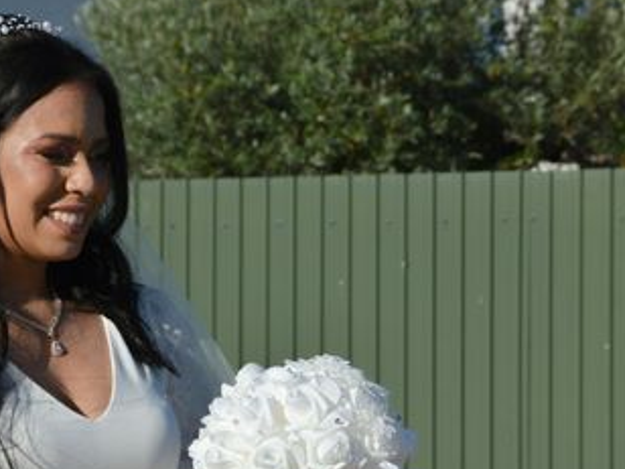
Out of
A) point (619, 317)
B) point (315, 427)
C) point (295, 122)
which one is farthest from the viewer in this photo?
point (295, 122)

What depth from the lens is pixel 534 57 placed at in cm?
1820

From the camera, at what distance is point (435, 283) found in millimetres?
7675

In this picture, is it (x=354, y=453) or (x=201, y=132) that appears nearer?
(x=354, y=453)

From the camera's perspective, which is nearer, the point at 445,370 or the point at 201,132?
the point at 445,370

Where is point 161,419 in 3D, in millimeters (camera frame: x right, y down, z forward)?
(-266, 325, 4068)

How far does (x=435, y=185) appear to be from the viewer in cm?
768

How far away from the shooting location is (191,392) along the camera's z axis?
14.0 ft

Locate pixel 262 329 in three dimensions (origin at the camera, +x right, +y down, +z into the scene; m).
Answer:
(-0.17, 0.32, 7.88)

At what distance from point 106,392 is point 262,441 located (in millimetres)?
803

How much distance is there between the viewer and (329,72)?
660 inches

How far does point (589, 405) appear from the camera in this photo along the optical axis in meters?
7.45

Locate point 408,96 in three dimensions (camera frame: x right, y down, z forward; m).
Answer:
(0.71, -1.01, 17.13)

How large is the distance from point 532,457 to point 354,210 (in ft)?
3.36

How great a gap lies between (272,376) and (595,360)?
4.14m

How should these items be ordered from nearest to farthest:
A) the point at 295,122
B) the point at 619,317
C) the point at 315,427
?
the point at 315,427, the point at 619,317, the point at 295,122

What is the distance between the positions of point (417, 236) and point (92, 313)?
3577 mm

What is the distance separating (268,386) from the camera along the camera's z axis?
3401mm

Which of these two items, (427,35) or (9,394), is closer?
(9,394)

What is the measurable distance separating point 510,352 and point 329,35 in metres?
9.62

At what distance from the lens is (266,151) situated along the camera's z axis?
1705 centimetres

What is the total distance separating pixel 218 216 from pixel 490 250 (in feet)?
3.26

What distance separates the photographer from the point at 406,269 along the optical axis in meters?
7.72
